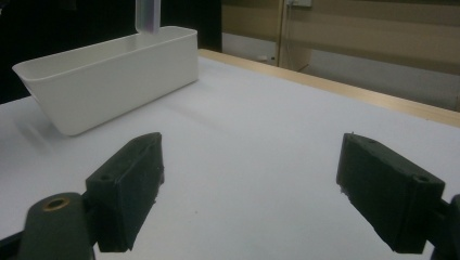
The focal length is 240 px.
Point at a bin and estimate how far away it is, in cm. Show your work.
Pixel: (109, 86)
Opposite edges: (37, 101), (197, 60)
Apparent size = sqrt((197 - 37)**2 + (101 - 60)**2) = 165 px
True size ~ 25.9 cm
Distance = focal length * true size / apparent size = 240 * 25.9 / 165 = 37.7 cm
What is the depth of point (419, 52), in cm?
130.9
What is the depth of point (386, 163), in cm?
7.3
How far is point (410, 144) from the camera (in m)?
0.305
